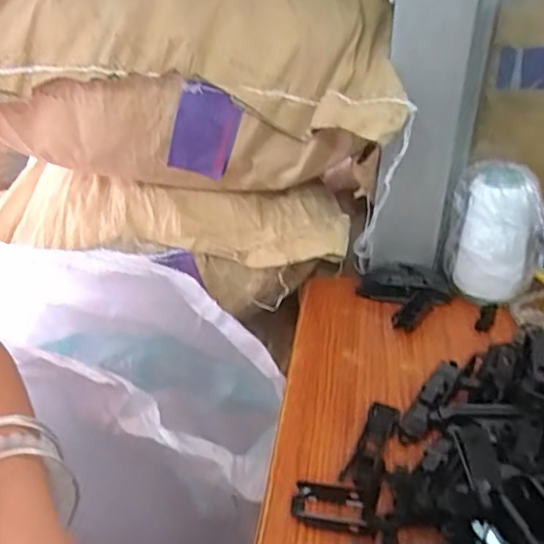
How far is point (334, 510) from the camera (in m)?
0.297
